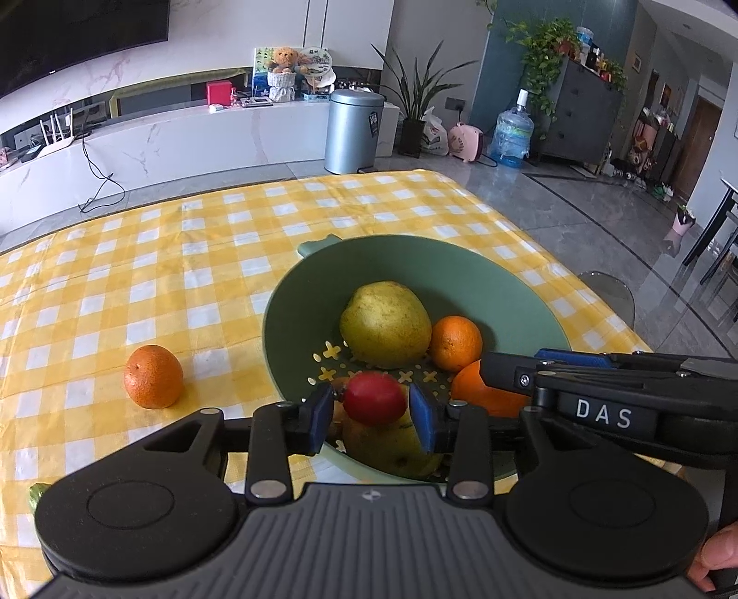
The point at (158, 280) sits 31.1 centimetres from the camera.
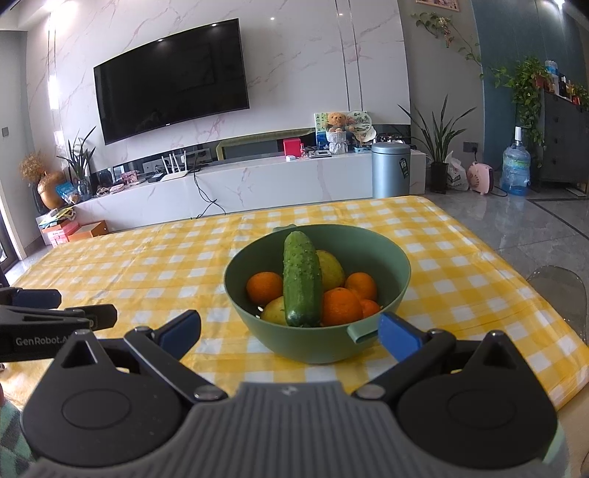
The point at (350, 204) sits 65.3 centimetres from the camera.
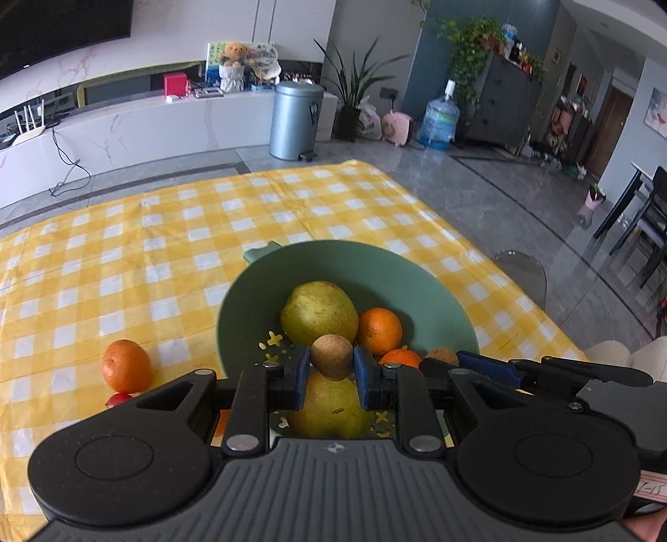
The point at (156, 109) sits 118.7 centimetres from the camera.
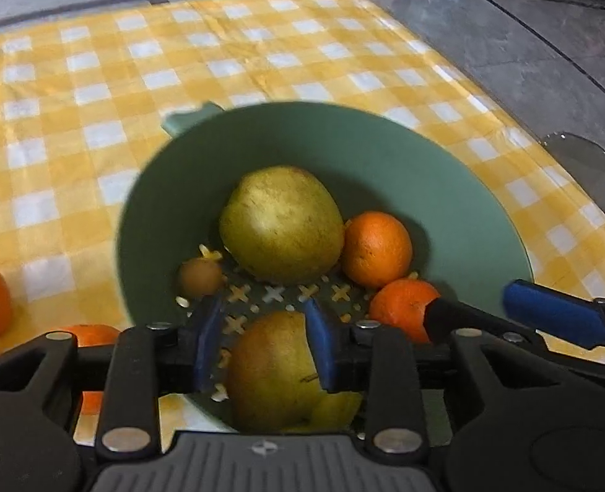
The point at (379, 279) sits 26.6 centimetres from the camera.
